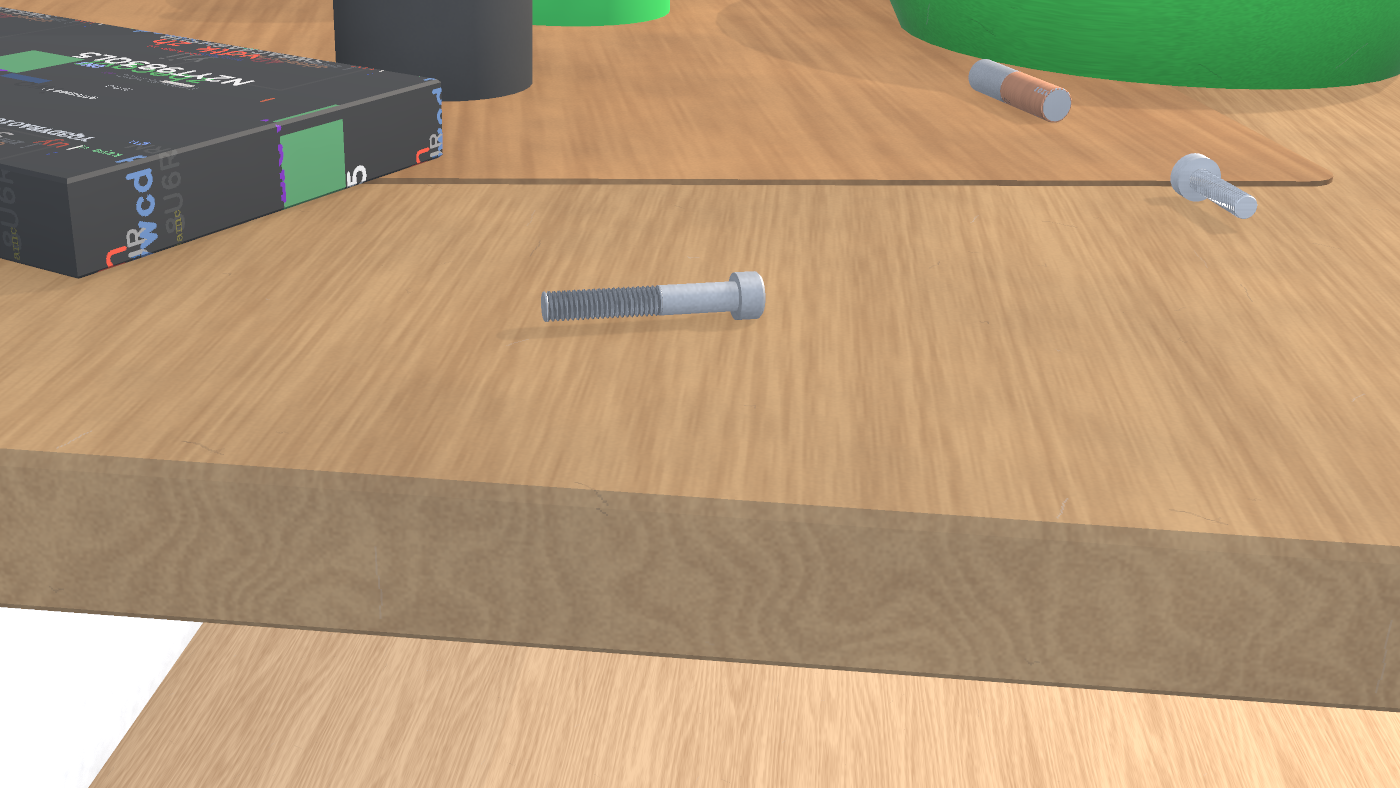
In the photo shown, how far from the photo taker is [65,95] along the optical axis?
0.365 meters

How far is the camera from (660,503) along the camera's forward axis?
23.7 centimetres

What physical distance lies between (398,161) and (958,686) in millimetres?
1435

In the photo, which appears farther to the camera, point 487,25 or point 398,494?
point 487,25

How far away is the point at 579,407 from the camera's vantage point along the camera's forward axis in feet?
0.874

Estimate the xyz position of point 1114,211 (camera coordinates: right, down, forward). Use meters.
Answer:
(0.103, -0.045, 0.391)

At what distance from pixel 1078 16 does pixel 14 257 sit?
0.347 metres

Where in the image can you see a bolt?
(1208,184)

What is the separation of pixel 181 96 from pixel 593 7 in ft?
0.798

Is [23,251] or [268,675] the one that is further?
[268,675]

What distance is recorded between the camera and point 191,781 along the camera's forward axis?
1520mm

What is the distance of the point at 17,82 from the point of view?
375 mm

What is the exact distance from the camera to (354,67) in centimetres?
40.6

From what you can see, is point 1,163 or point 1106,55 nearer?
point 1,163

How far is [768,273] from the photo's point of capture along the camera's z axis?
33.6 centimetres

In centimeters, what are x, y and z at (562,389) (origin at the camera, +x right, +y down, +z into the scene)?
(-2.4, -0.1, 27.3)

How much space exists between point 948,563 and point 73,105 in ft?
0.766

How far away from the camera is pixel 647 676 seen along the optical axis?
1.720 m
